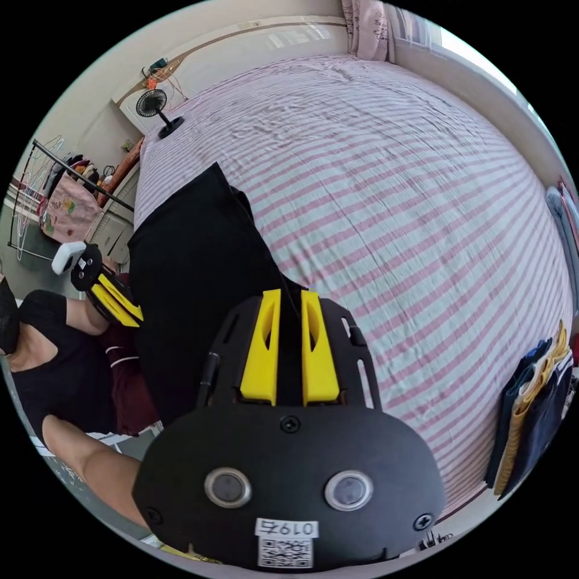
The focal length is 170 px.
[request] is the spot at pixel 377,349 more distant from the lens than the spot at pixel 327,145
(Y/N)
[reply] N
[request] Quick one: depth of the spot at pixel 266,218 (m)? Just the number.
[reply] 0.382
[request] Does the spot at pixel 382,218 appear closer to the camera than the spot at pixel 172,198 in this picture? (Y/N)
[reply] Y
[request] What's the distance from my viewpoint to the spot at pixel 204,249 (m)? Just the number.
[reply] 0.396
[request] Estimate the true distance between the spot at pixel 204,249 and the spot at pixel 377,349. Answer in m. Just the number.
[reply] 0.459
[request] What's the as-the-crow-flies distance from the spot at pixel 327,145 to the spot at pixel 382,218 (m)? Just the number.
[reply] 0.318
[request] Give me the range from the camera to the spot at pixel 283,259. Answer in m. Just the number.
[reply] 0.355
